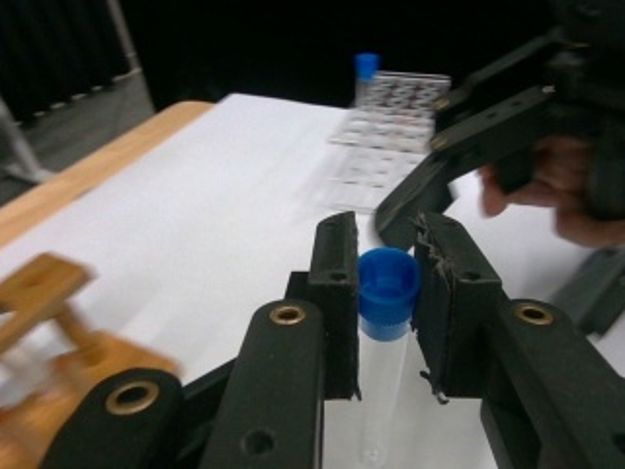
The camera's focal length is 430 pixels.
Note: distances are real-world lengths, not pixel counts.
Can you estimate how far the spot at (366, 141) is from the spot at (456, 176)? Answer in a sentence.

The actual distance between the spot at (456, 176) and the spot at (366, 141) is close to 0.188 meters.

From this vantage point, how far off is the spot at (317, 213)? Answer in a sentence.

The distance from the camera to the spot at (317, 213) is 0.393 meters.

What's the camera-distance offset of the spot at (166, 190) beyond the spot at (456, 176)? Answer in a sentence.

Taking the spot at (456, 176) as the reference, the spot at (166, 190) is farther away by 0.272 meters.

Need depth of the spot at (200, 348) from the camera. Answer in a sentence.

The estimated depth of the spot at (200, 348) from the camera is 0.290 meters.

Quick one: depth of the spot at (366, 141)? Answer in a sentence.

The distance from the camera to the spot at (366, 141) is 0.351 meters.

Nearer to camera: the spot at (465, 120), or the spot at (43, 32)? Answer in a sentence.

Of the two, the spot at (465, 120) and the spot at (43, 32), the one nearest the camera is the spot at (465, 120).

